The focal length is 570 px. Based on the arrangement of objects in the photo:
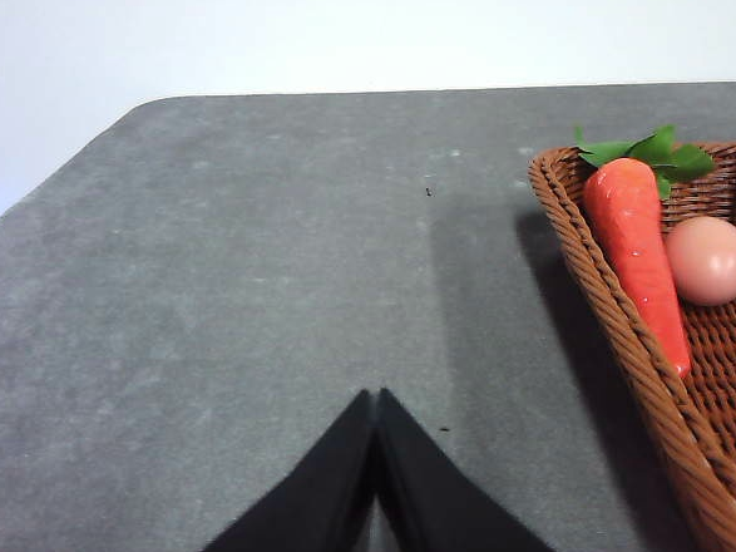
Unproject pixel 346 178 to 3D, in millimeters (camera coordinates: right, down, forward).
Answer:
(-19, -87, 509)

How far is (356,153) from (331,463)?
0.489 m

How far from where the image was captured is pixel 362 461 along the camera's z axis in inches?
3.92

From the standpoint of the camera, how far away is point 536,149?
54.1cm

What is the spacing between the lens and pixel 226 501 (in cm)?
24.4

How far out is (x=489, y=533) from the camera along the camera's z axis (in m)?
0.072

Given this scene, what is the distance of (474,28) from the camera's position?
2.197 feet

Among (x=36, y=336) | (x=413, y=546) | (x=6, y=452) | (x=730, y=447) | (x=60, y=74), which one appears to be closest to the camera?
(x=413, y=546)

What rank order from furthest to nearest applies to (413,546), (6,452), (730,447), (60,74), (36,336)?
(60,74) → (36,336) → (6,452) → (730,447) → (413,546)

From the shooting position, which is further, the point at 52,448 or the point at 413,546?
the point at 52,448

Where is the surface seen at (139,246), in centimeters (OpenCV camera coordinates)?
(-16.9, -2.2, 42.5)

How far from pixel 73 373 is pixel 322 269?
0.526 ft

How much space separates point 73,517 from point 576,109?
1.968 ft

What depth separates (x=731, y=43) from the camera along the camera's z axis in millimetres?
670

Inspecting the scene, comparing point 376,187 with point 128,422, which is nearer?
point 128,422

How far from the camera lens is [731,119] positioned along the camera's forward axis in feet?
1.912

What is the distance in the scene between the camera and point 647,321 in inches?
10.67

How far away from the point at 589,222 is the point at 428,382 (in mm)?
142

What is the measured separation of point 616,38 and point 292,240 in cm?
49.9

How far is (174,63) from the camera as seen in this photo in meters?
0.703

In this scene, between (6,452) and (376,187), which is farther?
(376,187)

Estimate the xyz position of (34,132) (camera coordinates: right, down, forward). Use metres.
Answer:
(-0.438, -0.189, 0.756)

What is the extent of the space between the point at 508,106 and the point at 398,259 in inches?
13.56
